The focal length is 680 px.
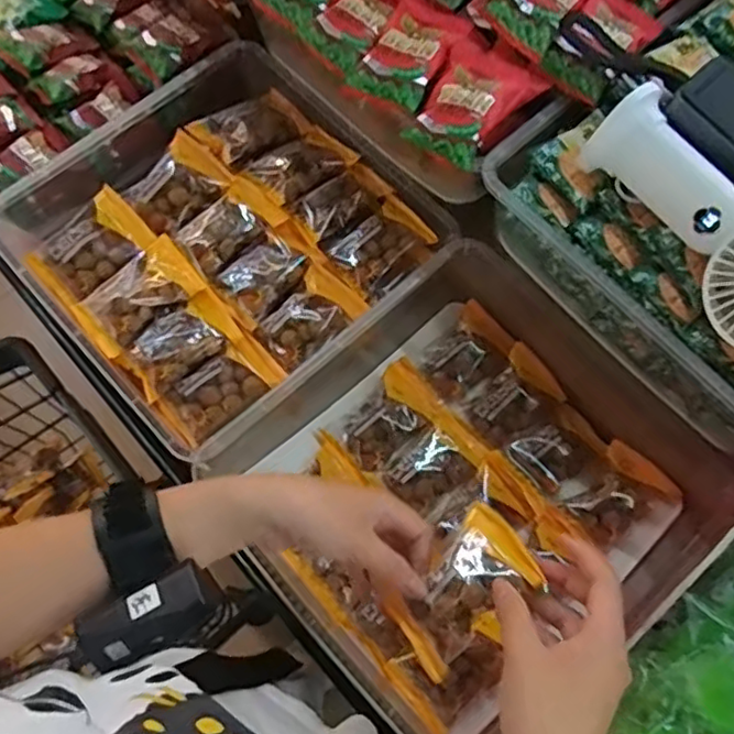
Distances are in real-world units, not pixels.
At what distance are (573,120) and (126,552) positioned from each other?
0.432 m

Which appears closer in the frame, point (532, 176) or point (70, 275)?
point (532, 176)

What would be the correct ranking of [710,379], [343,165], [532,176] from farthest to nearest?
[343,165] → [532,176] → [710,379]

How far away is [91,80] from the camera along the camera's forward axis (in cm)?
65.8

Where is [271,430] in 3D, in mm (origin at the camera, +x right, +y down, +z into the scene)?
(-84, 56, 592)

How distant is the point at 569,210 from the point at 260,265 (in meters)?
0.254

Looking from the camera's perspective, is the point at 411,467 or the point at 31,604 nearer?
the point at 31,604

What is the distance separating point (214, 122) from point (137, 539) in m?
0.410

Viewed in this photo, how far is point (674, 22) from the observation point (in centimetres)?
55.0

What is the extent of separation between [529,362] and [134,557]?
0.366 m

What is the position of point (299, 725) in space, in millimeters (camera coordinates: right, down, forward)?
(-48, 256, 473)

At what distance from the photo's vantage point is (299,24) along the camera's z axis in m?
0.531

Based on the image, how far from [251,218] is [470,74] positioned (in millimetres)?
213

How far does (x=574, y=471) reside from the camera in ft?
1.893

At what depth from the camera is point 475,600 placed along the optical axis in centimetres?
39.9

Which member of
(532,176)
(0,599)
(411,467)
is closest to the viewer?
(0,599)

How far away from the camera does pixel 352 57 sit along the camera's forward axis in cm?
51.4

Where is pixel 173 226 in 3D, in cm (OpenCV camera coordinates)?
(-17.1, -12.4, 60.4)

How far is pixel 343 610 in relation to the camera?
1.691 feet

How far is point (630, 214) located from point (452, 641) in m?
0.311

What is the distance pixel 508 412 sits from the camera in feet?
1.919

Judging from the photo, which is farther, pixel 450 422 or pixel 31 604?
pixel 450 422

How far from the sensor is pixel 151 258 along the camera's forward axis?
22.78 inches
